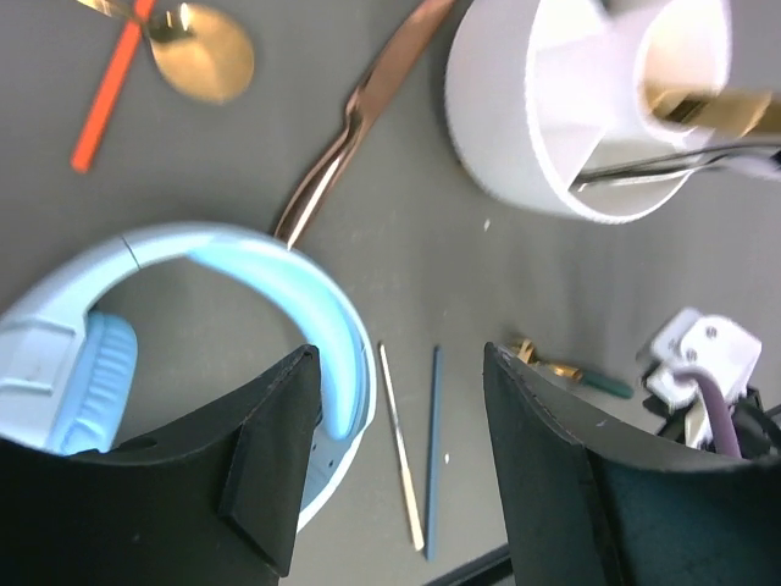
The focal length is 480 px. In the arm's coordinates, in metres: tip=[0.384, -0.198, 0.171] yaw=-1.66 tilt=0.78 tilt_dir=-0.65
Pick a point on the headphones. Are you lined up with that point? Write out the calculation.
Headphones: pixel (244, 269)
Going straight down, the gripper lands at: (301, 288)
Offset right in the image ≈ -0.028 m
Offset up in the image ≈ 0.013 m
Image right, in the arm's axes = (cos(yaw), sin(yaw)) = (cos(-1.66), sin(-1.66)) = (-0.089, -0.996)
Image up, in the arm's axes = (-sin(yaw), cos(yaw)) = (0.996, -0.089)
Move = offset right × image right + offset up × image up = -0.028 × (-0.089, -0.996) + 0.013 × (0.996, -0.089) = (0.015, 0.027) m
New position = tip + move = (0.384, -0.198) + (0.015, 0.027) = (0.399, -0.171) m
Distance to move = √(0.015² + 0.027²) = 0.031 m
Lined up (within 0.02 m)? 0.031 ≥ 0.02, so no
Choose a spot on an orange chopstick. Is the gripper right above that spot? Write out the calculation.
Orange chopstick: pixel (107, 92)
Going straight down, the gripper lands at: (301, 288)
Offset right in the image ≈ -0.079 m
Offset up in the image ≈ 0.096 m
Image right, in the arm's axes = (cos(yaw), sin(yaw)) = (cos(-1.66), sin(-1.66)) = (-0.089, -0.996)
Image up, in the arm's axes = (-sin(yaw), cos(yaw)) = (0.996, -0.089)
Move = offset right × image right + offset up × image up = -0.079 × (-0.089, -0.996) + 0.096 × (0.996, -0.089) = (0.103, 0.070) m
New position = tip + move = (0.384, -0.198) + (0.103, 0.070) = (0.487, -0.128) m
Distance to move = √(0.103² + 0.070²) = 0.125 m
Lined up (within 0.02 m)? 0.125 ≥ 0.02, so no
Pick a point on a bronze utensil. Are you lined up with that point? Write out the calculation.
Bronze utensil: pixel (354, 122)
Going straight down, the gripper lands at: (301, 288)
Offset right in the image ≈ 0.045 m
Offset up in the image ≈ 0.087 m
Image right, in the arm's axes = (cos(yaw), sin(yaw)) = (cos(-1.66), sin(-1.66)) = (-0.089, -0.996)
Image up, in the arm's axes = (-sin(yaw), cos(yaw)) = (0.996, -0.089)
Move = offset right × image right + offset up × image up = 0.045 × (-0.089, -0.996) + 0.087 × (0.996, -0.089) = (0.083, -0.053) m
New position = tip + move = (0.384, -0.198) + (0.083, -0.053) = (0.467, -0.251) m
Distance to move = √(0.083² + (-0.053)²) = 0.098 m
Lined up (within 0.02 m)? 0.098 ≥ 0.02, so no
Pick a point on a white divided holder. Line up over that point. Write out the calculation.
White divided holder: pixel (500, 122)
Going straight down, the gripper lands at: (301, 288)
Offset right in the image ≈ 0.098 m
Offset up in the image ≈ 0.082 m
Image right, in the arm's axes = (cos(yaw), sin(yaw)) = (cos(-1.66), sin(-1.66)) = (-0.089, -0.996)
Image up, in the arm's axes = (-sin(yaw), cos(yaw)) = (0.996, -0.089)
Move = offset right × image right + offset up × image up = 0.098 × (-0.089, -0.996) + 0.082 × (0.996, -0.089) = (0.073, -0.105) m
New position = tip + move = (0.384, -0.198) + (0.073, -0.105) = (0.457, -0.303) m
Distance to move = √(0.073² + (-0.105)²) = 0.128 m
Already lined up (within 0.02 m)? 0.128 ≥ 0.02, so no
